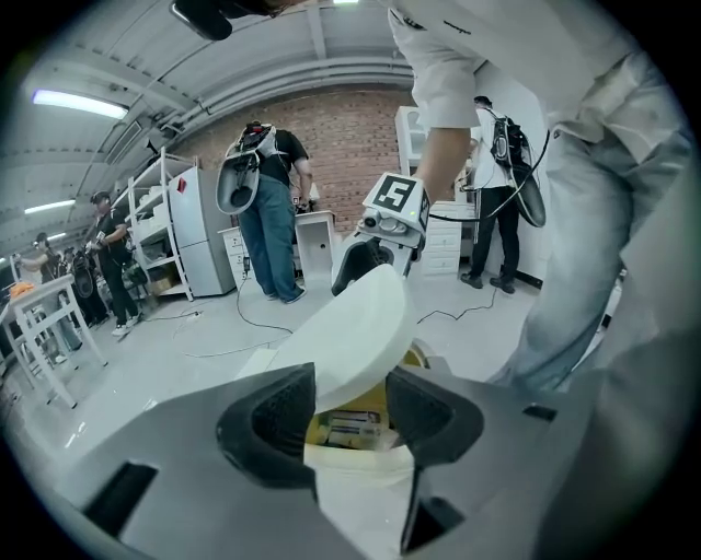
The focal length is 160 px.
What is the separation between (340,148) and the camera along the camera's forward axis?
169.3cm

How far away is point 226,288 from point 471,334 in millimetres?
2395

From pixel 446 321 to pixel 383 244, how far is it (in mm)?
937

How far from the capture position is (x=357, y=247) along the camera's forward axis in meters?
0.272

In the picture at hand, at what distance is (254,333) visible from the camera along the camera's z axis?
3.309ft

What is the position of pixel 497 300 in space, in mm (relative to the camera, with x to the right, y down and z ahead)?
(1176, 127, 1050)

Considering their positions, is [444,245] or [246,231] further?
[444,245]

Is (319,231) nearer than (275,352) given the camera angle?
No

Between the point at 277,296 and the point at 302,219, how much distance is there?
2.576 ft

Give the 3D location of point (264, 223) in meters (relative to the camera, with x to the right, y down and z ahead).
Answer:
(-0.618, -0.445, 1.101)

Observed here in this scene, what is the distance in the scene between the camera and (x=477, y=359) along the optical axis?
625 mm

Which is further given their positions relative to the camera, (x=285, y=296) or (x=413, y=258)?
(x=285, y=296)

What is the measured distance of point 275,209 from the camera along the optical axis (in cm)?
105.1

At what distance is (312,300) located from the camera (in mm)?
1421

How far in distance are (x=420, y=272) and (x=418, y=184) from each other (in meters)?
1.592

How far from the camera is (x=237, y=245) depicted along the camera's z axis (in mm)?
1543

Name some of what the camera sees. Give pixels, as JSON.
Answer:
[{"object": "lid", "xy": [351, 340]}]

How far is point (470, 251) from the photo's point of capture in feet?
6.556
